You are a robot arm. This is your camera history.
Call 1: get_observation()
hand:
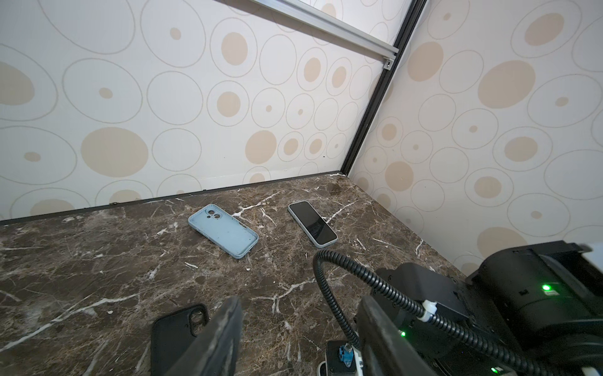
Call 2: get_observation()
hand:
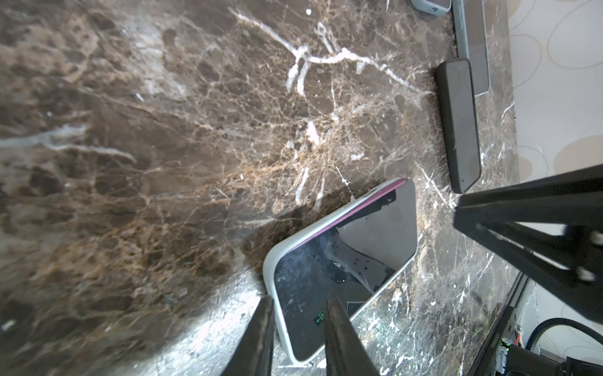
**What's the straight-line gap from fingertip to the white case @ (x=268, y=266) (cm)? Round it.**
3cm

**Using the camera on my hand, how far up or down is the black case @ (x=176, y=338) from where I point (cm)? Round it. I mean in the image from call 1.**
Down 22cm

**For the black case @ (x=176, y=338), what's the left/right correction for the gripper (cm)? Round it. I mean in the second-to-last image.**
Left 17cm

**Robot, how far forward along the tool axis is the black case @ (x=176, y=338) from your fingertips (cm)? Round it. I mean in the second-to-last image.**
12cm

